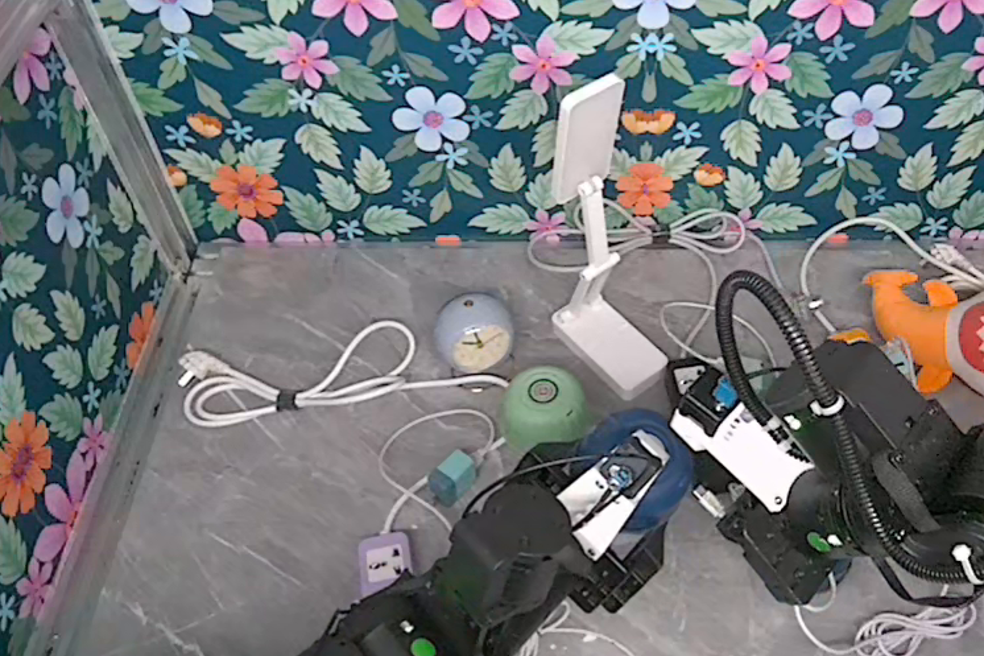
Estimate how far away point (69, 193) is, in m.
1.04
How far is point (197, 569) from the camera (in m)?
0.95
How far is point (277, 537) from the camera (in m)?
0.98
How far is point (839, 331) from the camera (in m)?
1.12
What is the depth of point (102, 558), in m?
0.98
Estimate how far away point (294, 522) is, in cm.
99.4
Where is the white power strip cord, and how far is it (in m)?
(953, 264), 1.179 m
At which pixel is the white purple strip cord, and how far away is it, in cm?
(376, 360), 111.6 cm
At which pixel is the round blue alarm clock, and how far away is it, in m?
(474, 331), 1.043 m
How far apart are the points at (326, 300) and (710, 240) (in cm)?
48.6
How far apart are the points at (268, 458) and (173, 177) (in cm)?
39.1
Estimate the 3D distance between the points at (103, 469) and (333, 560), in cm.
32.8
